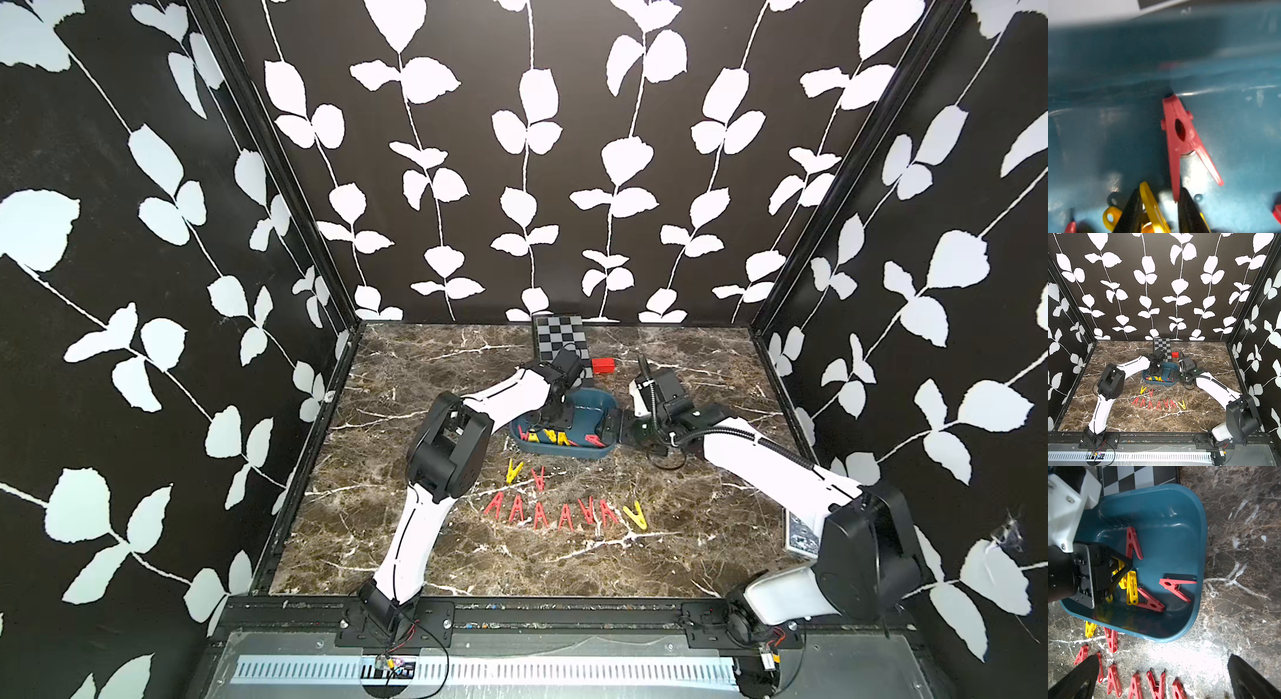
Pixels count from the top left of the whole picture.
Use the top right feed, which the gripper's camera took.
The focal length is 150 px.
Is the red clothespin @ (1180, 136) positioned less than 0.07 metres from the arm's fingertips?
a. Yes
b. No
a

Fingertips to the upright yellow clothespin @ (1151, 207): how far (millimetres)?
10 millimetres

